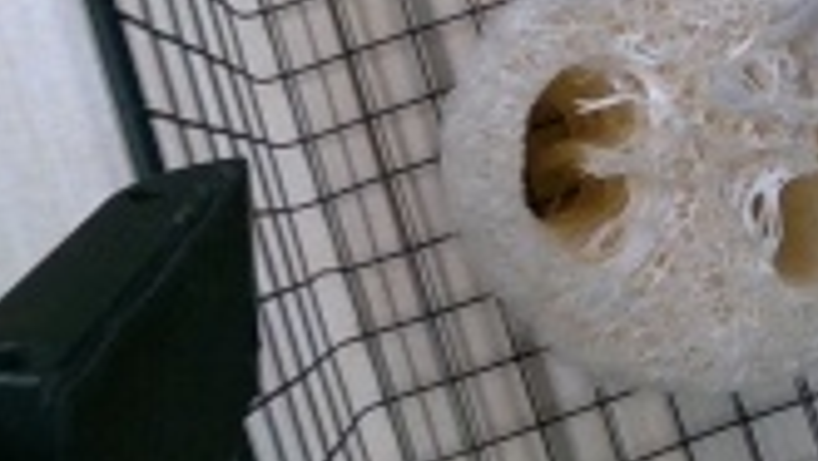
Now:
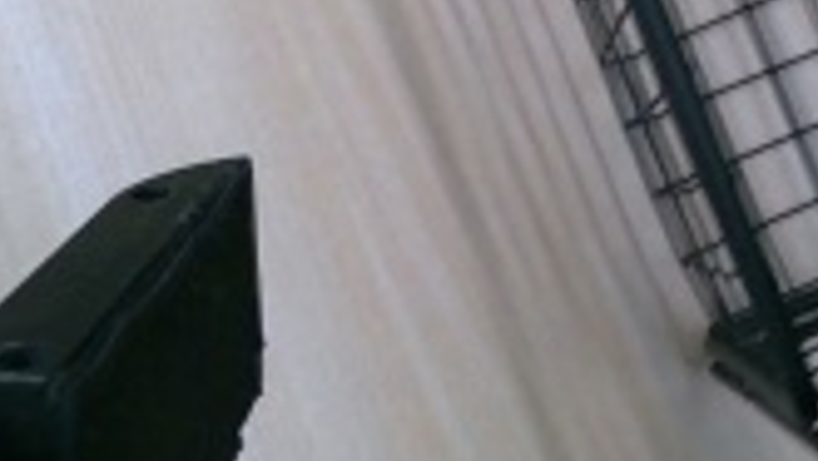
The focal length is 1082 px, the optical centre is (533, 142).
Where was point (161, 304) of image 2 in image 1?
on the gripper
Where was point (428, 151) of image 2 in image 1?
out of view
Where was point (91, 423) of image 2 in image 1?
on the gripper
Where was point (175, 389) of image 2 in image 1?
on the gripper
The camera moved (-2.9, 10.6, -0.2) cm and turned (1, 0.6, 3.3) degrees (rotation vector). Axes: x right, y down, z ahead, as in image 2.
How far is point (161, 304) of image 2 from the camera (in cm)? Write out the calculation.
In image 1: it moves with the camera, so can't triangulate
Estimated depth: about 7.7 cm
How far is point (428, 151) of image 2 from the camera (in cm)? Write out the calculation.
In image 1: out of view, so can't triangulate
Estimated depth: about 20.4 cm
